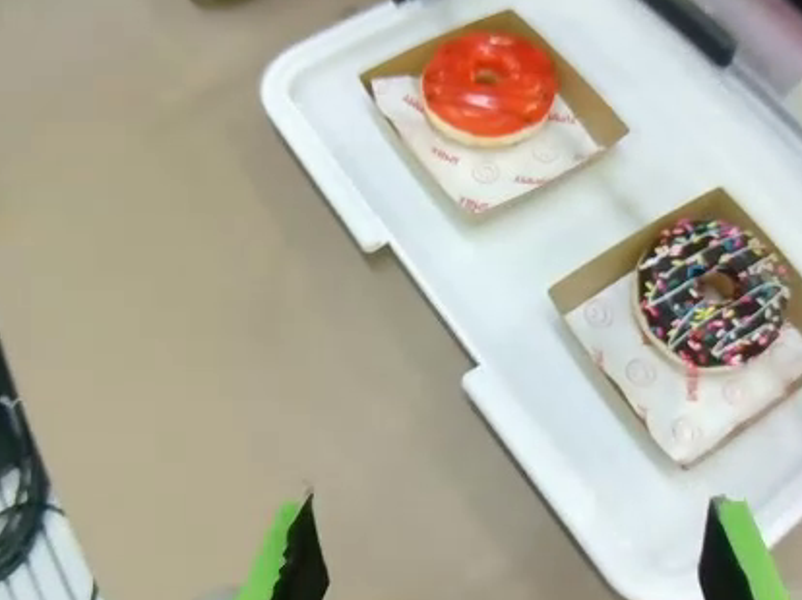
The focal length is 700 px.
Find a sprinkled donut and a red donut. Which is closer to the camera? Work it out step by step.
Sprinkled donut: pixel (713, 293), depth ≈ 40.9 cm
Red donut: pixel (489, 84), depth ≈ 46.3 cm
Depths: 40.9 < 46.3
Closer to the camera: sprinkled donut
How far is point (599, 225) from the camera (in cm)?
45.6
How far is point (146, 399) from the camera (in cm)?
40.1
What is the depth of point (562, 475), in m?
0.379
